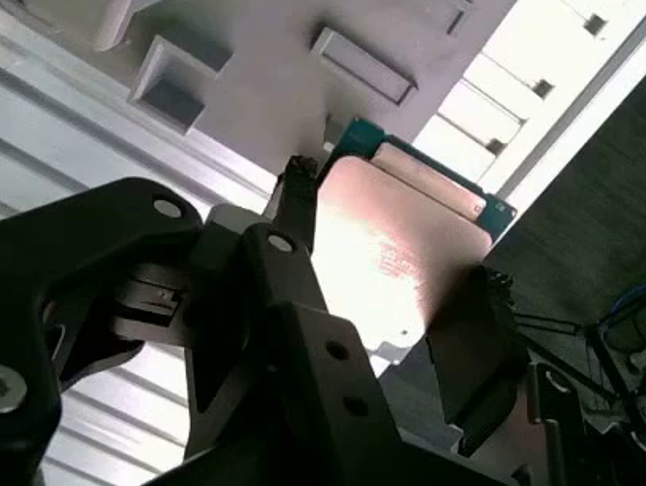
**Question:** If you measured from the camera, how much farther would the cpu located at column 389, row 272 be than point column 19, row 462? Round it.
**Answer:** 0.1 metres

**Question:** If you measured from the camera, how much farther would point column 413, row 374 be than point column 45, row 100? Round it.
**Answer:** 1.1 metres

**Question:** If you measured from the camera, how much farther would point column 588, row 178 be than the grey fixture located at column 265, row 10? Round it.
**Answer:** 0.9 metres

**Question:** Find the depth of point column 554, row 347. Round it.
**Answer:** 1.3 metres

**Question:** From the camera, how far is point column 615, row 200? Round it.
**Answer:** 1.3 metres

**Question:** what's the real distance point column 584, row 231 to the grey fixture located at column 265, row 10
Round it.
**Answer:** 1.1 metres

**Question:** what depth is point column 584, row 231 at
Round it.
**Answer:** 1.3 metres

